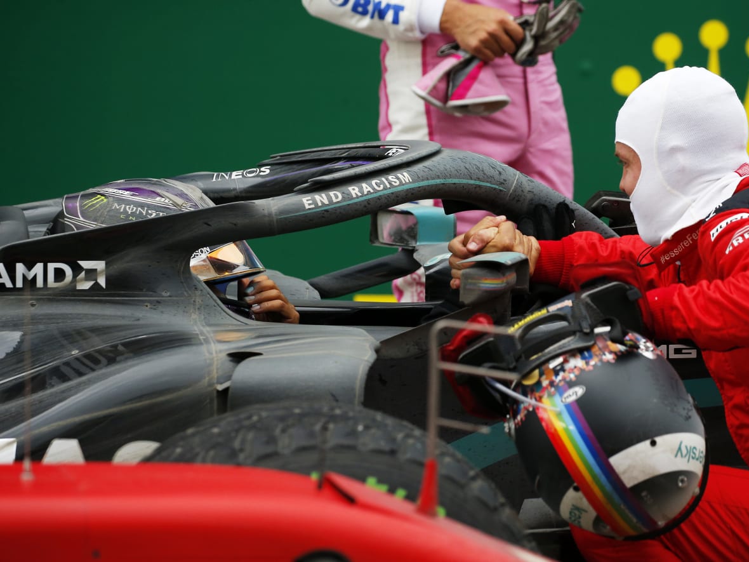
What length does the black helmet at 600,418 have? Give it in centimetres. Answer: about 33.1 centimetres
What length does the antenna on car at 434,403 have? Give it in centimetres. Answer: about 19.8 centimetres
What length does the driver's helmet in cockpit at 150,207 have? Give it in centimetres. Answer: about 32.2 centimetres
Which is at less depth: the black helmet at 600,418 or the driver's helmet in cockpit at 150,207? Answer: the black helmet
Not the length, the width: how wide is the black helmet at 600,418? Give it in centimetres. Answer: about 23.0 centimetres
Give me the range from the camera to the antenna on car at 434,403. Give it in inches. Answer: about 56.1 inches
